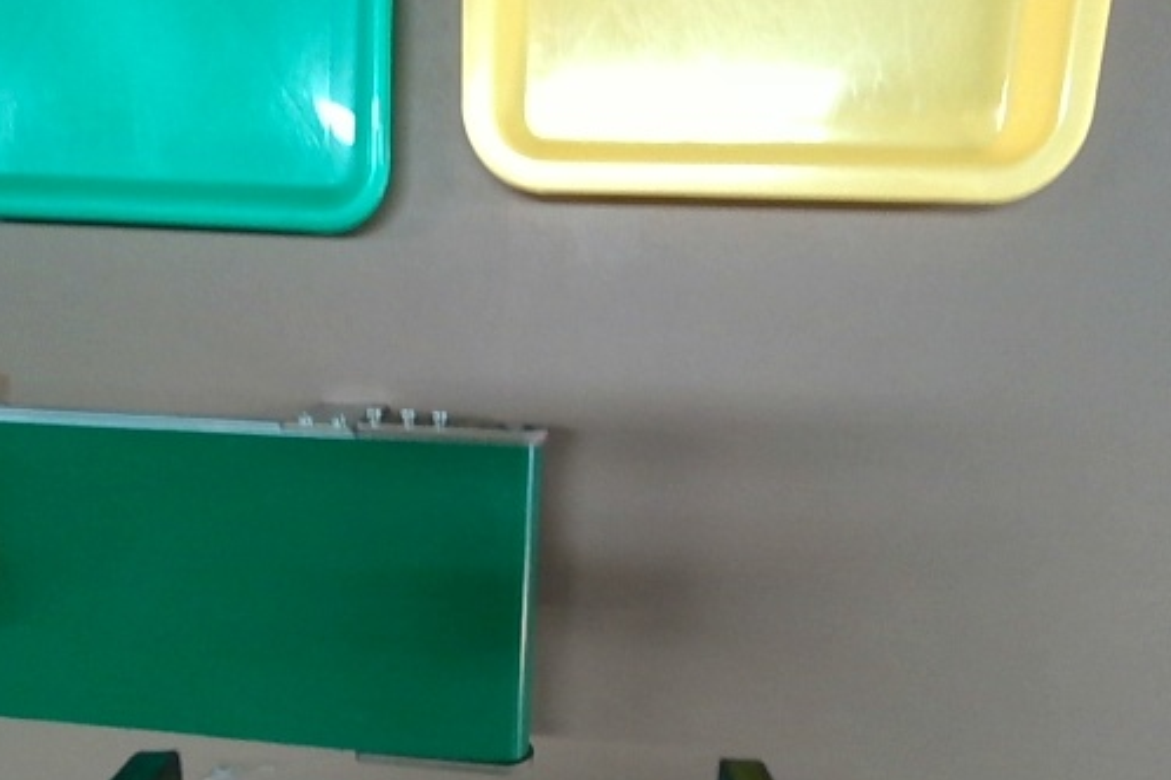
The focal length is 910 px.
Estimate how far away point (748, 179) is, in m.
0.398
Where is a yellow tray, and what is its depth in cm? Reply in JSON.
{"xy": [730, 41], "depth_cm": 40.7}
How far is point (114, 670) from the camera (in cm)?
42.8
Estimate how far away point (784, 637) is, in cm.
46.4
